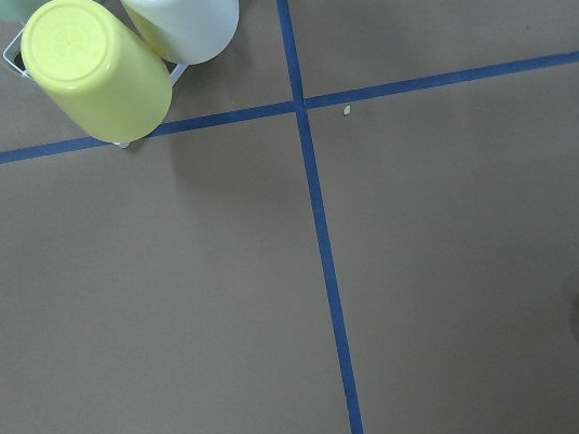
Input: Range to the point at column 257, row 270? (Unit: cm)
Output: ~42.3cm.
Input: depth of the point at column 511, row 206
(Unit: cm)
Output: ~42.0cm.
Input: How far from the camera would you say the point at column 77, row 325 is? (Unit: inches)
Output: ~16.7in.
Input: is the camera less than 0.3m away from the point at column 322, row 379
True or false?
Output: False.
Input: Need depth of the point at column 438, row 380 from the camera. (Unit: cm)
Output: ~41.0cm.
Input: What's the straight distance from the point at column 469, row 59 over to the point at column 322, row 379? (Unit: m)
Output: ~0.299m.
